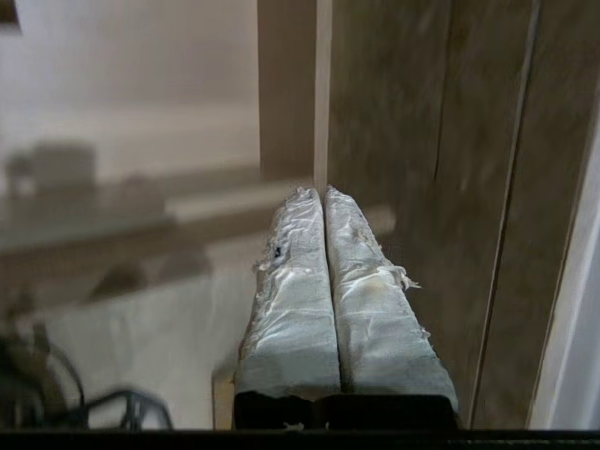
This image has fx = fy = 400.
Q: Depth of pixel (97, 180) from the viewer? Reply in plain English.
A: Pixel (97, 180) appears at a camera distance of 40.4 cm.
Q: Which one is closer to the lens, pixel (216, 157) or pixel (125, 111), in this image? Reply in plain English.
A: Of pixel (216, 157) and pixel (125, 111), the lower depth value goes to pixel (125, 111).
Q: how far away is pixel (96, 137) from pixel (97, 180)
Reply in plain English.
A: From pixel (97, 180) to pixel (96, 137) it is 4.3 cm.
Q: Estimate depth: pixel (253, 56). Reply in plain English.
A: The photo places pixel (253, 56) at a depth of 46.4 cm.
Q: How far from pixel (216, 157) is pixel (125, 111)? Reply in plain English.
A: The distance separating pixel (125, 111) and pixel (216, 157) is roughly 11.0 cm.
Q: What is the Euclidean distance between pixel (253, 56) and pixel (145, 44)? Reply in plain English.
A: Pixel (253, 56) and pixel (145, 44) are 12.1 cm apart.
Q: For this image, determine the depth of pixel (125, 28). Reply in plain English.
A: The distance between the lens and pixel (125, 28) is 38.6 cm.
